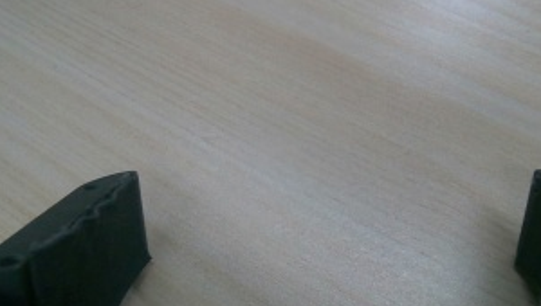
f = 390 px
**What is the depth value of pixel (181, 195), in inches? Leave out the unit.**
4.4

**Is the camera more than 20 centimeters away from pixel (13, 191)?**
no

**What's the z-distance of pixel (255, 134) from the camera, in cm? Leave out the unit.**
11.9

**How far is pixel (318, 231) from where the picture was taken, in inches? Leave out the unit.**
4.1

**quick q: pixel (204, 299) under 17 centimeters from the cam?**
yes

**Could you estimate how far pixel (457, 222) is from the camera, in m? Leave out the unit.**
0.104

